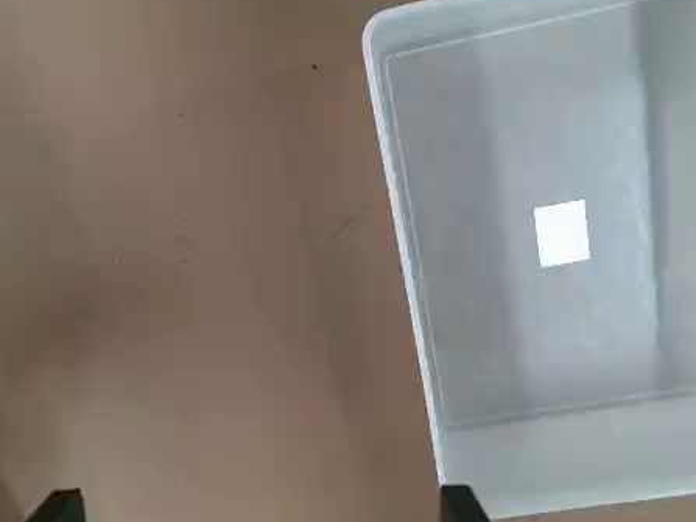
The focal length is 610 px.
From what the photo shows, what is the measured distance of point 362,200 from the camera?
0.45 metres

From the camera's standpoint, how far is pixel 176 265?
18.21 inches

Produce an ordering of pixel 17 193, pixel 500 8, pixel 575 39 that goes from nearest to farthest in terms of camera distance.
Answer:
pixel 500 8 → pixel 575 39 → pixel 17 193

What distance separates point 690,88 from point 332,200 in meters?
0.25

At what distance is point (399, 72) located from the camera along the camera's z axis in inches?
16.78

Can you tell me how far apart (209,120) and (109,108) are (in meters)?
0.07

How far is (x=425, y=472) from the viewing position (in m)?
0.50

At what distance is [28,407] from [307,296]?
0.26 metres

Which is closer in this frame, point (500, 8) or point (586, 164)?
point (500, 8)

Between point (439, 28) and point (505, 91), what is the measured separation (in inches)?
2.61

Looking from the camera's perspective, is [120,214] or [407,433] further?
[407,433]

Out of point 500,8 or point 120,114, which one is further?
point 120,114

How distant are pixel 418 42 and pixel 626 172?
0.568ft

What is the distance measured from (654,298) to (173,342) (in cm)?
37.0

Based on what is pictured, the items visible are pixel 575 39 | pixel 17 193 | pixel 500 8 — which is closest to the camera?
pixel 500 8

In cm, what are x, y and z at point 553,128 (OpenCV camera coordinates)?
(14.2, -9.2, 43.5)

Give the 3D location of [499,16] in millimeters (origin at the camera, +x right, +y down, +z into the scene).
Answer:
(97, -159, 405)

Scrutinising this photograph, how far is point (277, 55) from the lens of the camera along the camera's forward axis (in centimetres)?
42.4

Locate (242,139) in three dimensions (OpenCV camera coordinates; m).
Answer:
(-0.078, -0.089, 0.438)

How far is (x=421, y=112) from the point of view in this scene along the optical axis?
433 mm

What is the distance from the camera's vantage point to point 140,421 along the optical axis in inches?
19.55

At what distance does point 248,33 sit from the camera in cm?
42.1

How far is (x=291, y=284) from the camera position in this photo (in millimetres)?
465
